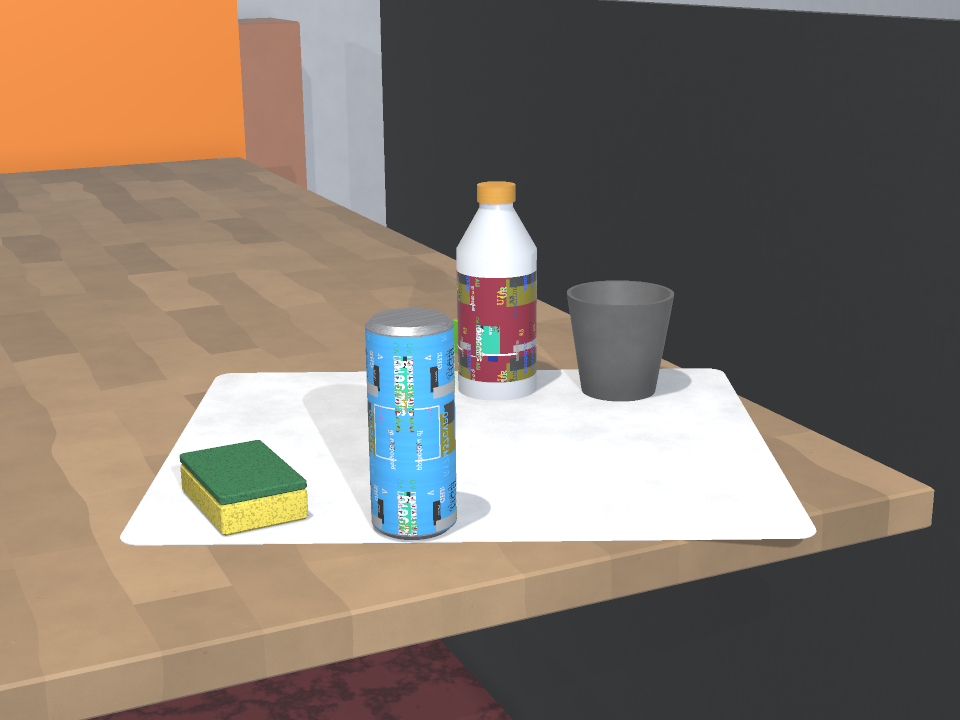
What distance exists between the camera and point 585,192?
1.857m

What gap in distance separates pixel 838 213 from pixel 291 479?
74.7cm

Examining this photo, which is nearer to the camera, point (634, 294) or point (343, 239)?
point (634, 294)

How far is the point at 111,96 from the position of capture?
2.281 meters

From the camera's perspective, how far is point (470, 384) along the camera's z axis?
109.5cm

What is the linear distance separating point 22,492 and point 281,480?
0.190 m

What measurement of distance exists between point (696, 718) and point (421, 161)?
1075 mm

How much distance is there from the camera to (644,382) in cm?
108.4

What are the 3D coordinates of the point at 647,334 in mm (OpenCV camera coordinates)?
(130, -20, 1065)

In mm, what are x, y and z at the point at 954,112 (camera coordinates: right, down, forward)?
(423, -221, 1224)

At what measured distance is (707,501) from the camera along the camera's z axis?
888mm

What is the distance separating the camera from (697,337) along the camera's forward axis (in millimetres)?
1652

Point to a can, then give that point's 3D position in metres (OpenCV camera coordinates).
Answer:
(411, 422), at (-0.040, 0.037, 0.808)

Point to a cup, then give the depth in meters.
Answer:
(619, 337), 1.061 meters

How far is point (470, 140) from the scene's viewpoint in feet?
7.138

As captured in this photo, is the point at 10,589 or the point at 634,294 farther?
the point at 634,294

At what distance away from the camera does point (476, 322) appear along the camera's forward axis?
107.6cm

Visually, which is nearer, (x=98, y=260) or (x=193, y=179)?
(x=98, y=260)

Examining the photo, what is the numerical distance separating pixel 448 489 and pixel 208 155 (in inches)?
65.47
